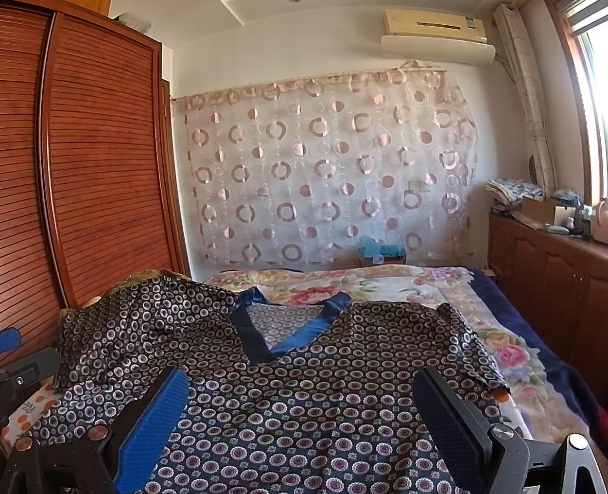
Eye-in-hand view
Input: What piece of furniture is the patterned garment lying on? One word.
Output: Bed
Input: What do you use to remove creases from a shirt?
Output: An iron
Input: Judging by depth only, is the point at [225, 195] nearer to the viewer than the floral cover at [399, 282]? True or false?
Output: false
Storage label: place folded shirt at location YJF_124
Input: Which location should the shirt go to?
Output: YJF_124
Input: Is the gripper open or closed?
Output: The gripper is open.
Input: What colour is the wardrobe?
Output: Reddish brown
